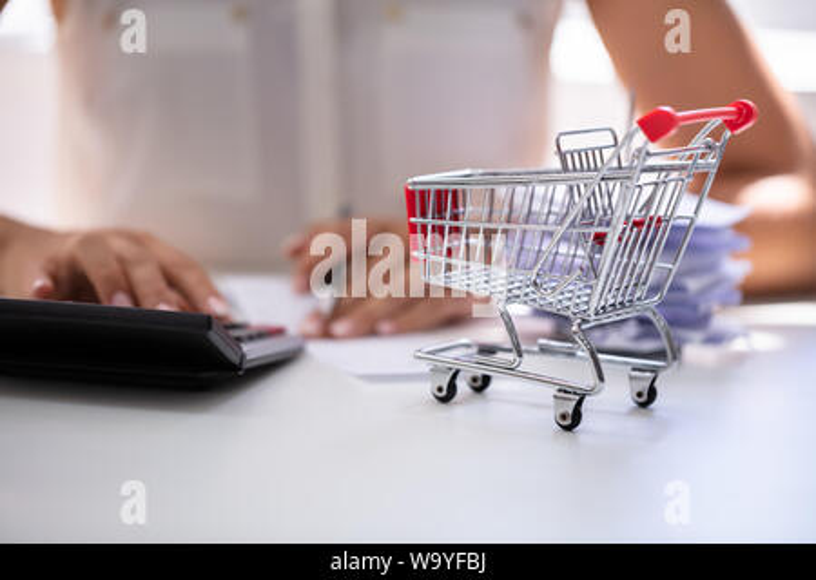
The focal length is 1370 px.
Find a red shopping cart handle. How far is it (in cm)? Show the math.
Pixel: (673, 118)
Edge pixels: (639, 125), (757, 113)
Span in the image = √((757 - 639)² + (125 - 113)²) = 119 px
Real span ≈ 3.6 cm
Distance from the camera = focal length · real span / span in the image = 1370 · 3.6 / 119 = 41.4 cm
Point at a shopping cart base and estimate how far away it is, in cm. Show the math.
Pixel: (519, 354)
Edge pixels: (416, 356), (668, 368)
Span in the image = √((668 - 416)² + (368 - 356)²) = 252 px
Real span ≈ 8.9 cm
Distance from the camera = focal length · real span / span in the image = 1370 · 8.9 / 252 = 48.4 cm
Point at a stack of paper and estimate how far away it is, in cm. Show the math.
Pixel: (693, 283)
Edge pixels: (644, 350), (746, 209)
Span in the image = √((746 - 644)² + (350 - 209)²) = 174 px
Real span ≈ 7.1 cm
Distance from the camera = focal length · real span / span in the image = 1370 · 7.1 / 174 = 55.9 cm
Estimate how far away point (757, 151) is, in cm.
62.7
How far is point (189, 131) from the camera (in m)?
0.760
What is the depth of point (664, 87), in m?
0.529
